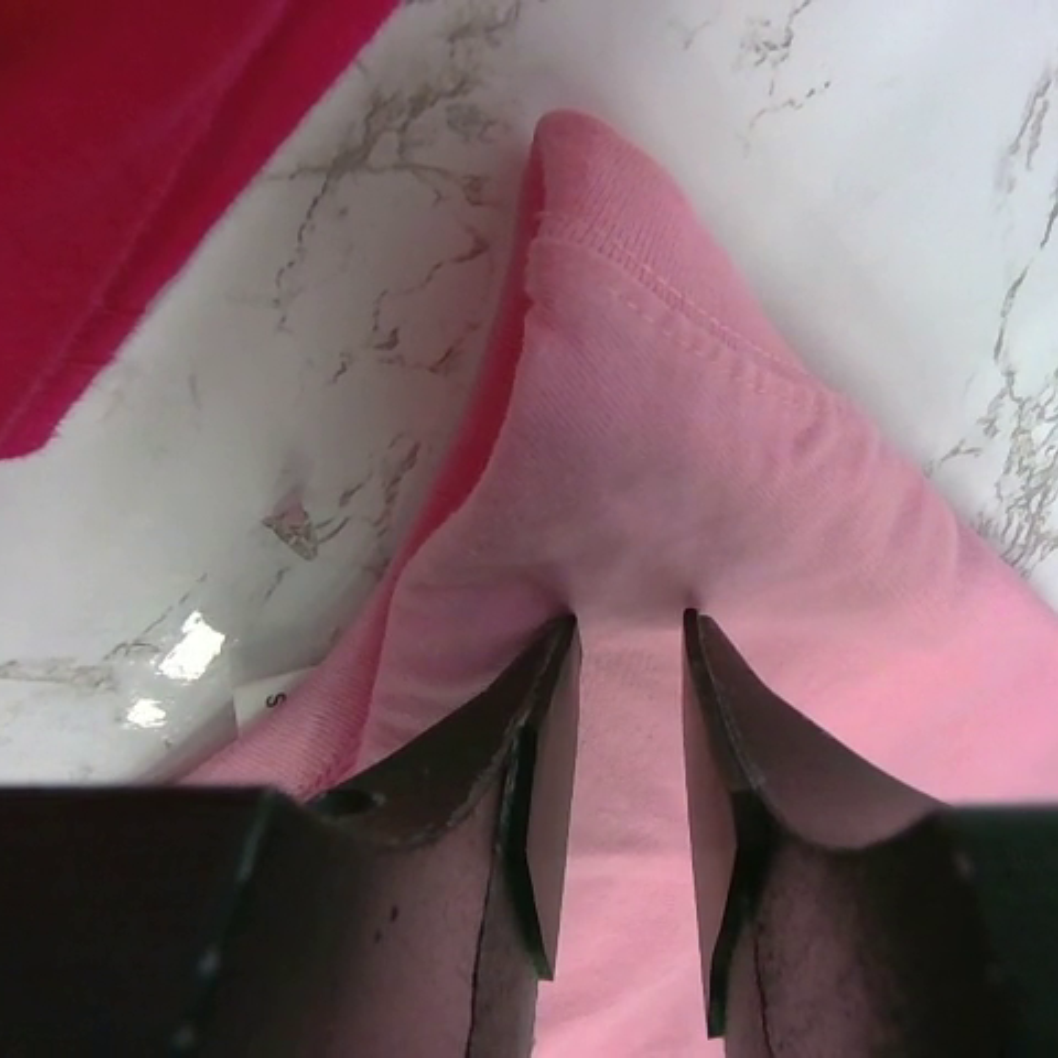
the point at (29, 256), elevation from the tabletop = 5.1 centimetres
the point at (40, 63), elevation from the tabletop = 5.3 centimetres
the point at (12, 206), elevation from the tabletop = 5.2 centimetres
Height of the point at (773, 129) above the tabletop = 0.0 centimetres
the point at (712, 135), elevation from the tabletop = 0.0 centimetres
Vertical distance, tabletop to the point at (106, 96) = 5.1 centimetres
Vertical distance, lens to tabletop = 11.9 centimetres
